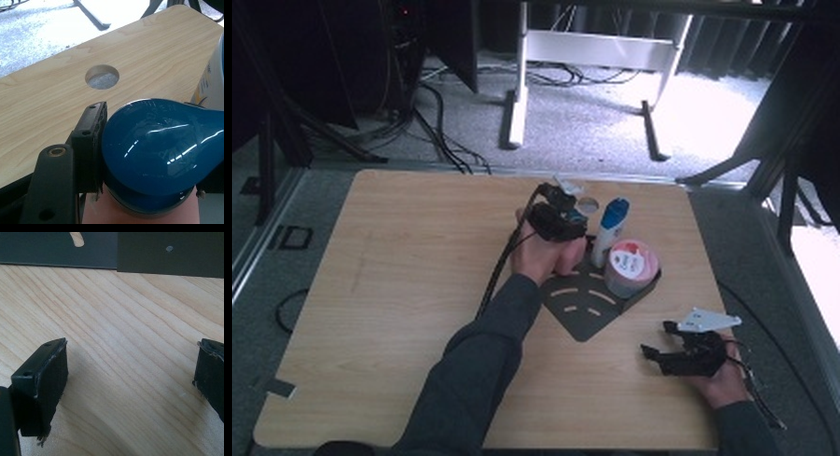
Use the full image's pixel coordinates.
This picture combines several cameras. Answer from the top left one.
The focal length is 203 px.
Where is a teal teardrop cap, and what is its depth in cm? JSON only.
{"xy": [170, 145], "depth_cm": 7.1}
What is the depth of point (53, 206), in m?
0.050
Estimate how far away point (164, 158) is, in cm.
7.0
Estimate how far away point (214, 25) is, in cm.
37.1
